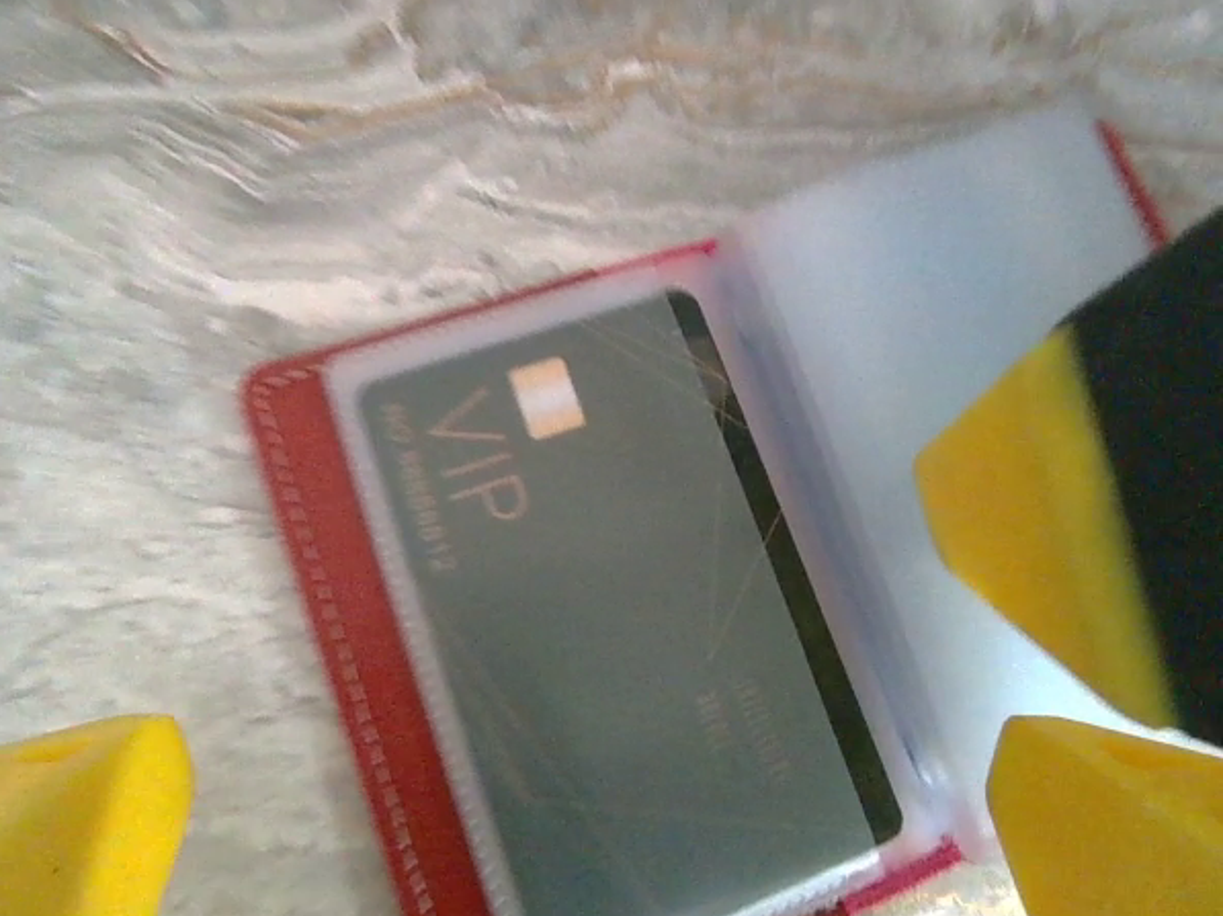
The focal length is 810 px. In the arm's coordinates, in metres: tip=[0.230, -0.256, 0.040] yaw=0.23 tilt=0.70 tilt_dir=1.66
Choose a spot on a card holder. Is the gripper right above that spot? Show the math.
Card holder: pixel (560, 757)
Spot straight below the gripper: (571, 745)
Error right in the image ~ -0.002 m
Error up in the image ~ -0.001 m
Image right, in the arm's axes = (cos(yaw), sin(yaw)) = (cos(0.23), sin(0.23)) = (0.974, 0.228)
Image up, in the arm's axes = (-sin(yaw), cos(yaw)) = (-0.228, 0.974)
Move = error right * image right + error up * image up = -0.002 * (0.974, 0.228) + (-0.001) * (-0.228, 0.974) = (-0.002, -0.001) m
Target = tip + move = (0.230, -0.256) + (-0.002, -0.001) = (0.228, -0.257) m
Distance to move = sqrt((-0.002)**2 + (-0.001)**2) = 0.002 m
Lined up (within 0.02 m)? 0.002 < 0.02, so yes
